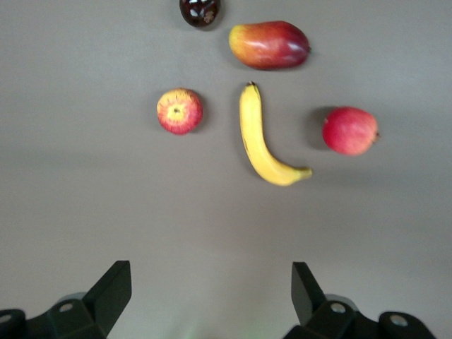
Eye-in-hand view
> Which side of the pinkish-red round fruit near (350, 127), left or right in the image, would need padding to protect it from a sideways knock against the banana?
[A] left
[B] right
A
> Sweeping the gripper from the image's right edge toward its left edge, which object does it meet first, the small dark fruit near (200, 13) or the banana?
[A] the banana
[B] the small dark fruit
A
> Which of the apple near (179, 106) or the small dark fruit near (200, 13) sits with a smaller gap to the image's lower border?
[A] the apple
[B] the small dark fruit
A
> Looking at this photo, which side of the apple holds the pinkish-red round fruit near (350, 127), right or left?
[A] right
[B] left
A
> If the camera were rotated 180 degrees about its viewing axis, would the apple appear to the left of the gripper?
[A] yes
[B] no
B
